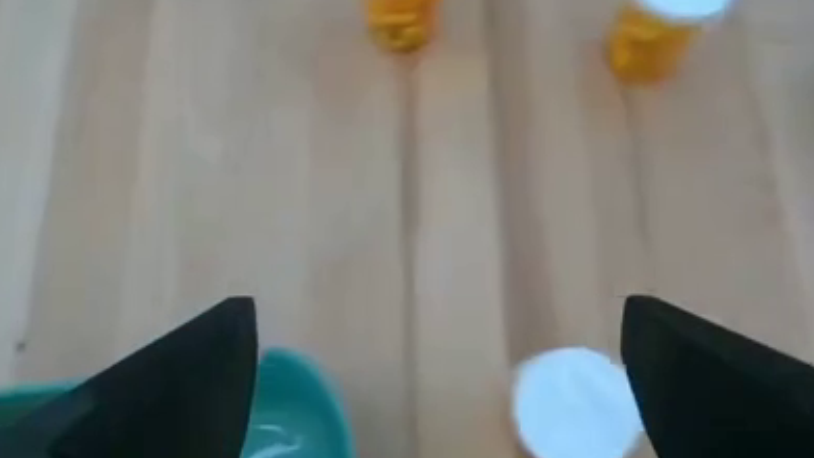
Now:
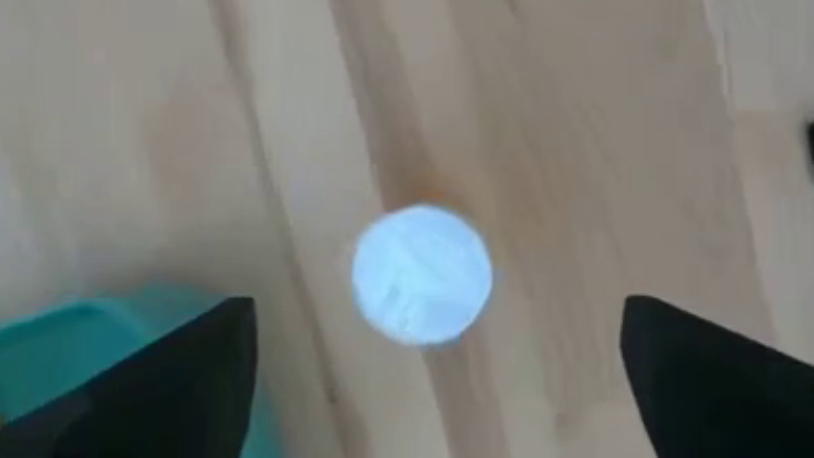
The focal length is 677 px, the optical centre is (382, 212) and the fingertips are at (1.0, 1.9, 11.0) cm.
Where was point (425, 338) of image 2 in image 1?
out of view
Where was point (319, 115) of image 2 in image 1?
[467, 288]
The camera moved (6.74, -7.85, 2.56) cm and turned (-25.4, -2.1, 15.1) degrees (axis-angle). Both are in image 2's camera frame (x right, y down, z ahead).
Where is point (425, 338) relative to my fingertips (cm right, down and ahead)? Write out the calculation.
In image 1: out of view, so can't triangulate
Estimated depth ≈ 21.8 cm
Right of the camera = (x - centre x) * depth / focal length = (425 - 382) * 21.8 / 677 = 1.4 cm
Down from the camera = (y - centre y) * depth / focal length = (338 - 212) * 21.8 / 677 = 4.1 cm
From the fingertips = (right, down, depth) - fingertips = (1.4, 4.1, 21.8) - (1.0, 1.9, 11.0) = (0.4, 2.2, 10.8) cm
Would the fingertips close on that exact spot? no
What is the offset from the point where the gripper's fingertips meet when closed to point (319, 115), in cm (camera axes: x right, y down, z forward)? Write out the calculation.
In image 1: (467, 288)
Lens distortion: small
Corrected for the turn = (467, 288) rotated by (25.4, 2.1, -15.1) degrees = (475, -49)
Disparity in y = -49 - 115 = -164 px
Pixels from centre = -49 - 212 = -261 px
Depth = (focal length * move down - pixels from centre * move ahead) / disparity = (677 * (-7.85) - (-261) * 2.56) / (-164) = (-5314.45 - (-668.16)) / (-164) = -4646.29 / (-164) = 28.3 cm
Right of the camera = (x - centre x) * depth / focal length = (319 - 382) * 28.3 / 677 = -2.6 cm
Down from the camera = (y - centre y) * depth / focal length = (115 - 212) * 28.3 / 677 = -4.1 cm
From the fingertips = (right, down, depth) - fingertips = (-2.6, -4.1, 28.3) - (1.0, 1.9, 11.0) = (-3.6, -6.0, 17.3) cm
Would the fingertips close on that exact spot? no
